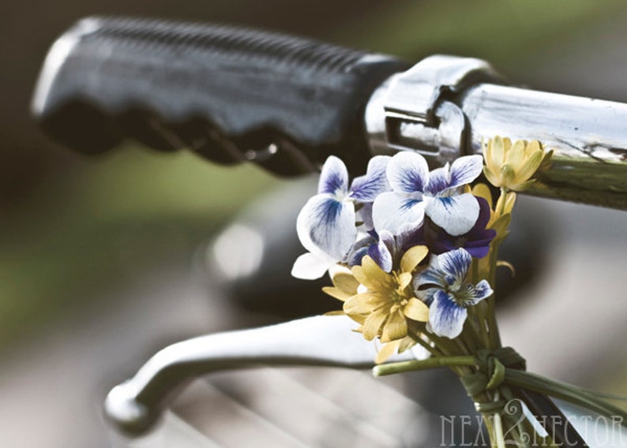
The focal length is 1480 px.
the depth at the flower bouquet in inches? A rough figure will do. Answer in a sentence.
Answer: It's 11 in away.
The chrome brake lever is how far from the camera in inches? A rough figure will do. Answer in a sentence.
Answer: It's roughly 14 in from the lens.
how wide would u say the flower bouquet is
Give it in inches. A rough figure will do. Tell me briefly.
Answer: Approximately 2 in.
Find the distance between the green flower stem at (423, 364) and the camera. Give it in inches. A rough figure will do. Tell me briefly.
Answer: Close to 11 in.
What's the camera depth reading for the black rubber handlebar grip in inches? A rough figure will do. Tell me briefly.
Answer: 18 in or so.
